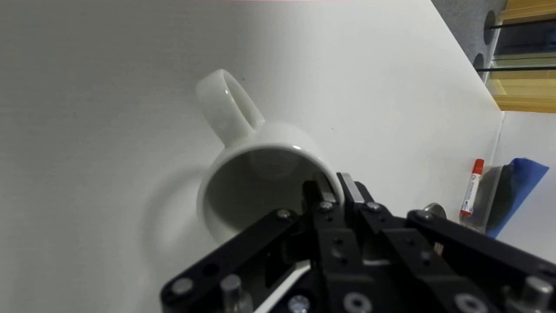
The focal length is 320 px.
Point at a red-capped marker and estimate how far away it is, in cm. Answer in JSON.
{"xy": [472, 187], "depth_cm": 71.0}
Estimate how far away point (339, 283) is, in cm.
7.9
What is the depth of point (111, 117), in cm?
20.1
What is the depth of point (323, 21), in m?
0.310
